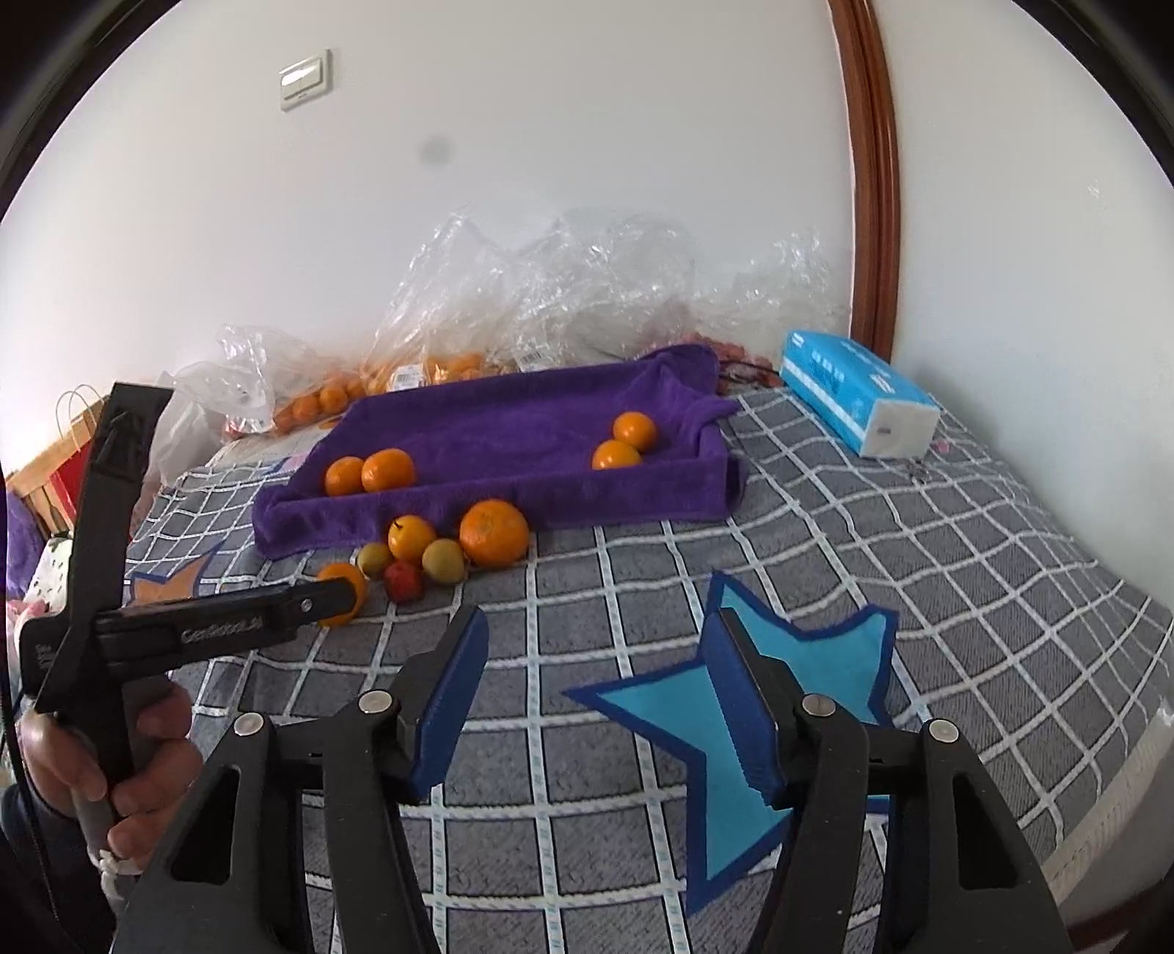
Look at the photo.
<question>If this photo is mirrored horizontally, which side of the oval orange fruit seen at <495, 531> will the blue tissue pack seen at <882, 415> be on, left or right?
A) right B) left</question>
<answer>B</answer>
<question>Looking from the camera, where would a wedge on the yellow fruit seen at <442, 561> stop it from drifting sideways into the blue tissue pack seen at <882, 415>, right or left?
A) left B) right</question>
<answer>B</answer>
